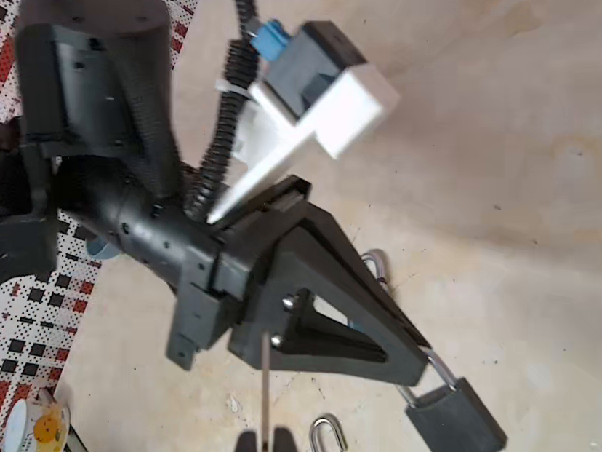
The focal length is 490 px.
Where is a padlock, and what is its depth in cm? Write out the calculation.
Location: (463, 436)
Endpoints: (417, 431), (474, 390)
Size in the image = sqrt((474 - 417)^2 + (431 - 390)^2) = 70 px
Actual size: about 3.1 cm
Distance = focal length * actual size / size in the image = 490 * 3.1 / 70 = 21.7 cm
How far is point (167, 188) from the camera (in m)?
0.239
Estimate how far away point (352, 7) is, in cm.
53.1
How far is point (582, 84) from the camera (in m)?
0.321
